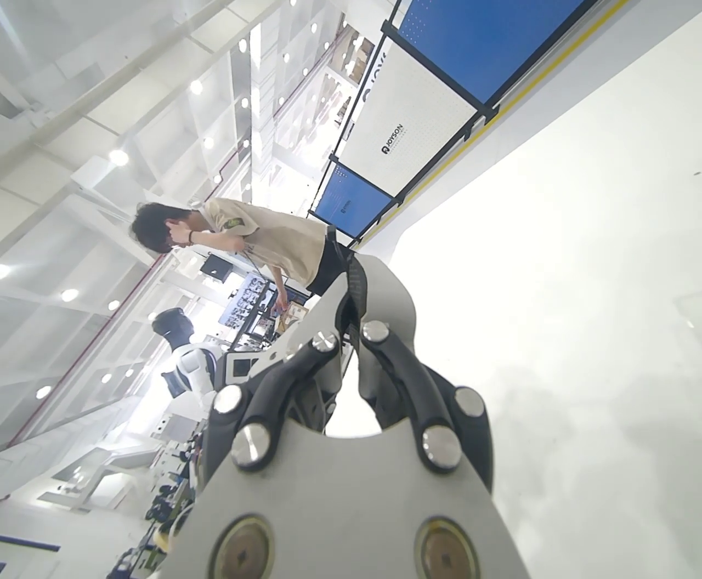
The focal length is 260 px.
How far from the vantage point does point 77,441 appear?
4.525m

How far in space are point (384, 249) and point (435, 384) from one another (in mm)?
2854

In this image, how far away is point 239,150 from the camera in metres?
5.415

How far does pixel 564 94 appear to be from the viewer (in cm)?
139.7

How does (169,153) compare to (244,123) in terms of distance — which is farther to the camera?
(244,123)

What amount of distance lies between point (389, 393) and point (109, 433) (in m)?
7.587

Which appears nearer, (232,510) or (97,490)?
(232,510)

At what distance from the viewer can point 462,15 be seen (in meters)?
1.630

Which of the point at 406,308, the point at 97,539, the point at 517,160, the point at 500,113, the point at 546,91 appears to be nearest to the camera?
the point at 406,308

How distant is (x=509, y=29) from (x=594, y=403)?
240.2cm

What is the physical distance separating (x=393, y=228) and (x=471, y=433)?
2947mm

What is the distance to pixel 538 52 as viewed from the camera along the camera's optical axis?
1669mm

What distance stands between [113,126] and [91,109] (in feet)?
0.942

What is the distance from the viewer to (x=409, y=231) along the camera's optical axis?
0.699 metres

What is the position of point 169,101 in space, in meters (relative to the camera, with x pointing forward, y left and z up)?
(3.427, 2.637, 2.505)

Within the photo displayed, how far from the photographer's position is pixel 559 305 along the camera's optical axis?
9.58 inches

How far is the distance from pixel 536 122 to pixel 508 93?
2.276ft

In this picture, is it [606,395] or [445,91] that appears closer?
[606,395]

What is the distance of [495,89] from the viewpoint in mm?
1915

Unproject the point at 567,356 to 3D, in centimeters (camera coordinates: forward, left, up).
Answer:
(21.6, -18.4, -6.8)

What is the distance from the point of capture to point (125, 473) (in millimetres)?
4525

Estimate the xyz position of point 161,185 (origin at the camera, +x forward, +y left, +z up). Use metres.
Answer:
(4.186, 3.352, 1.619)

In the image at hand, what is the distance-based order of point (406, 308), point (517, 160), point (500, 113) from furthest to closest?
point (500, 113)
point (517, 160)
point (406, 308)
